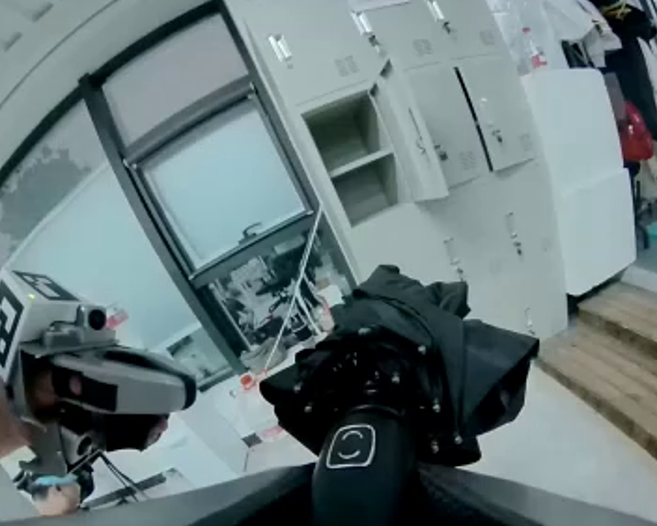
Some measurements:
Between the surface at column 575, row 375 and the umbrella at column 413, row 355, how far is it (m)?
approx 1.31m
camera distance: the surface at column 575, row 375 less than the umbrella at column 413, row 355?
No.
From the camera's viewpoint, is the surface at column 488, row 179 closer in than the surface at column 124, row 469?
Yes.
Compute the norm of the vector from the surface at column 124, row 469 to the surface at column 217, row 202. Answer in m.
That's roughly 2.06m.
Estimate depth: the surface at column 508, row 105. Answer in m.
It's roughly 0.94m from the lens.
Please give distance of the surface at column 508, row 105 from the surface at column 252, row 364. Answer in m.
The distance is about 1.82m.
